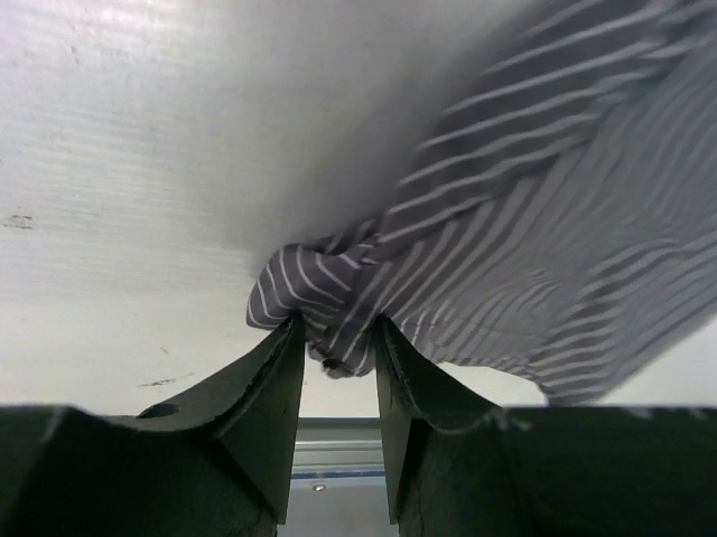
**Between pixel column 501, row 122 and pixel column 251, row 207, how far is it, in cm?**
8.1 cm.

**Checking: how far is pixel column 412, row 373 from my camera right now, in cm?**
9.4 cm.

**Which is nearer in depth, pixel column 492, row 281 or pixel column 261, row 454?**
Pixel column 261, row 454.

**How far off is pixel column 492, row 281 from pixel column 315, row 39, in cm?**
10.1 cm.

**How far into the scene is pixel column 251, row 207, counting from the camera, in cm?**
14.5 cm.

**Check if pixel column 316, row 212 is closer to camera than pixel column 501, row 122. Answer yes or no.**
No.

